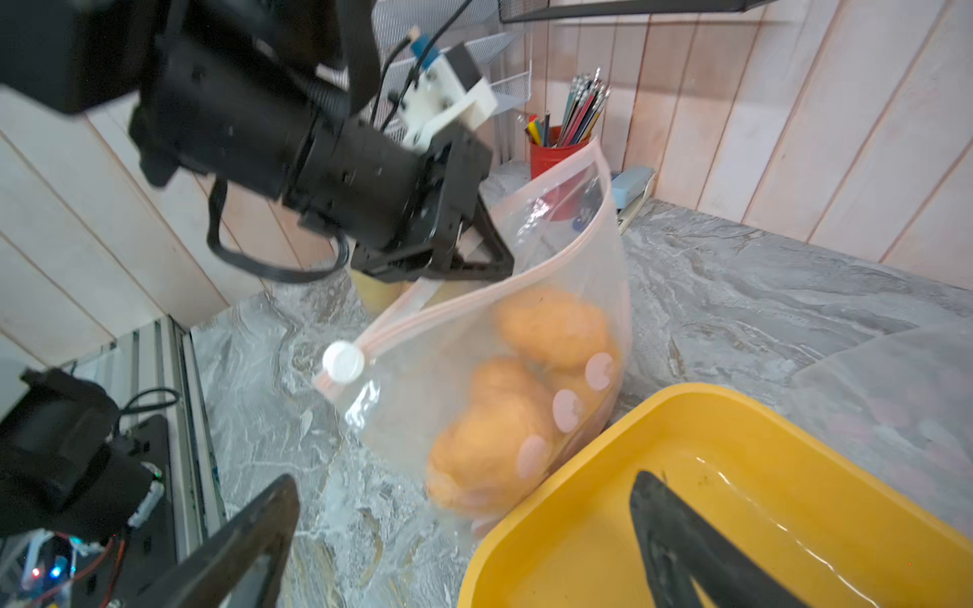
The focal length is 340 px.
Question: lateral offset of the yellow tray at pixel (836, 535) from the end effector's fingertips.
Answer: Right: 24.1 centimeters

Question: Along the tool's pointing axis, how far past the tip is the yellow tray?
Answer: 7.5 centimeters

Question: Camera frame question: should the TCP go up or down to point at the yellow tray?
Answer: Down

